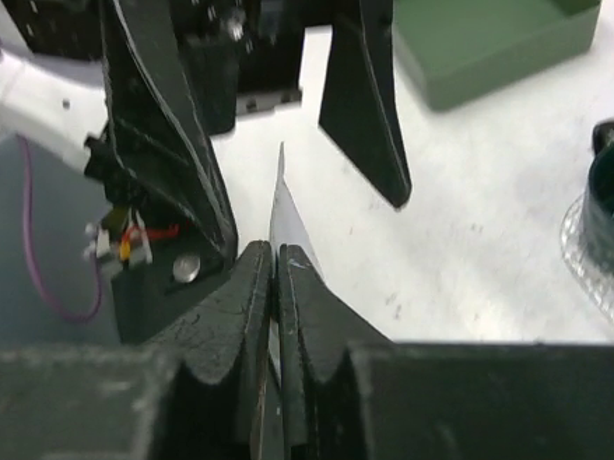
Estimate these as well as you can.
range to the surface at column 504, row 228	49.8 cm
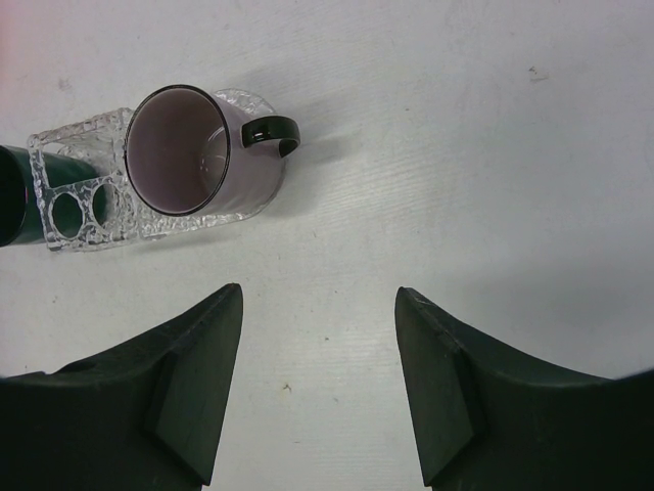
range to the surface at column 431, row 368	10.1 cm
